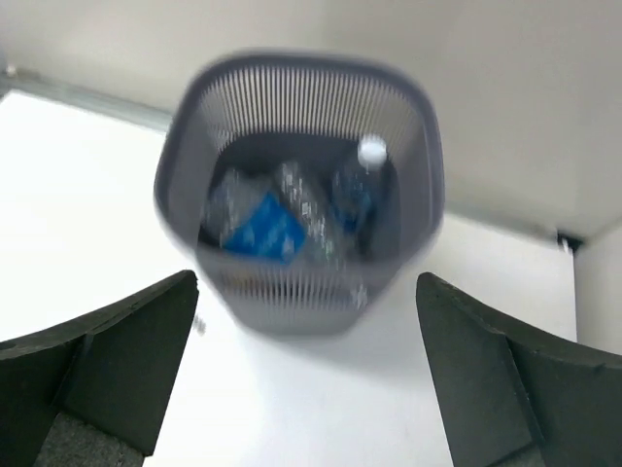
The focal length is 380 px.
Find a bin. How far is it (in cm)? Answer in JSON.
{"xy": [258, 111], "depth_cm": 42.5}
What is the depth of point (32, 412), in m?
0.07
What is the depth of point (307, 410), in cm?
50.3
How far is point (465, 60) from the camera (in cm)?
48.6
